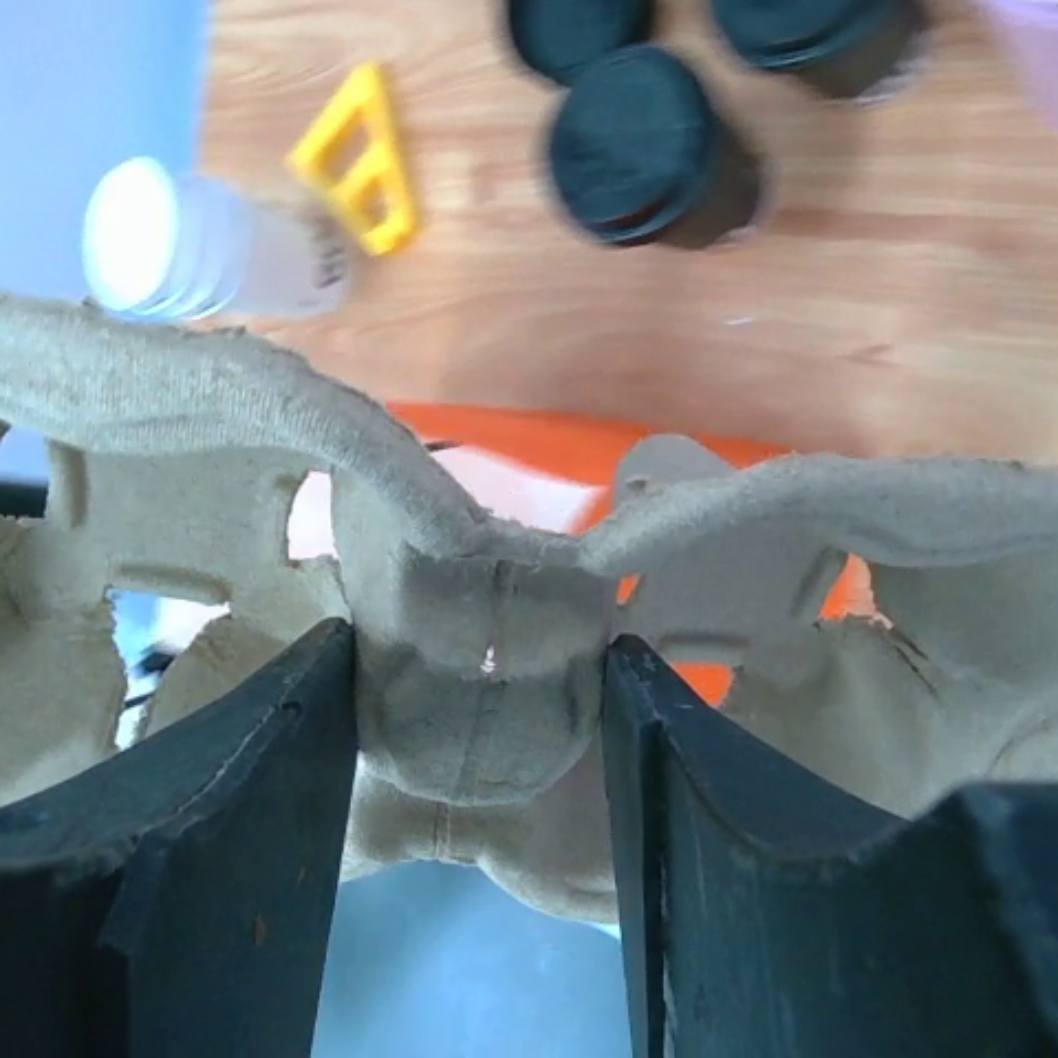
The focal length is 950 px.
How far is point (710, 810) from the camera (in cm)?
7.4
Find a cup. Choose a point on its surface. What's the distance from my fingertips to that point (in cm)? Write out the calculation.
Where the fingertips would meet: at (479, 638), depth ≈ 14.9 cm
Cup: at (660, 181), depth ≈ 41.8 cm
Ahead = object depth - fingertip depth = 41.8 - 14.9 = 26.9 cm
Right of the fingertips ≈ 6.9 cm
Down from the fingertips ≈ -16.9 cm
Distance = √(ahead² + right² + down²) = √(26.9² + 6.9² + (-16.9)²) = 32.5 cm
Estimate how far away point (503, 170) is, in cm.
61.2
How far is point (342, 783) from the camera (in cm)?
12.5
